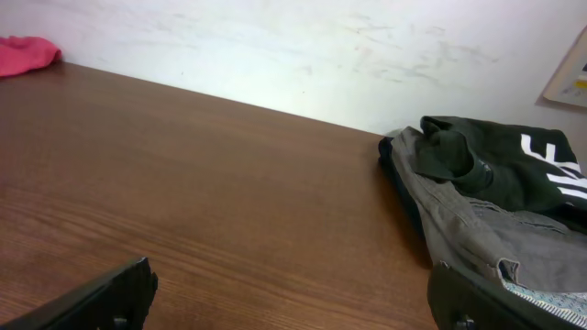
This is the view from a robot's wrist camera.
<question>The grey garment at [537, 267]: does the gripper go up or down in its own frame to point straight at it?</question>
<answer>down</answer>
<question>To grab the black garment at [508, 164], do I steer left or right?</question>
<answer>right</answer>
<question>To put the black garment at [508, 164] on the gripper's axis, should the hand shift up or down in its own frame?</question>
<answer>down</answer>
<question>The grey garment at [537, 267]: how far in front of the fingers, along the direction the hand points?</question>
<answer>15.3cm</answer>
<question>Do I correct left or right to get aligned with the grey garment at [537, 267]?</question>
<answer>right</answer>
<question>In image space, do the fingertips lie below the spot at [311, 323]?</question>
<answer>no</answer>
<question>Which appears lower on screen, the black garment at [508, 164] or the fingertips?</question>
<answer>the fingertips</answer>
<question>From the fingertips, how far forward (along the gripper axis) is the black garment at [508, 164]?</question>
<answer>26.6cm</answer>
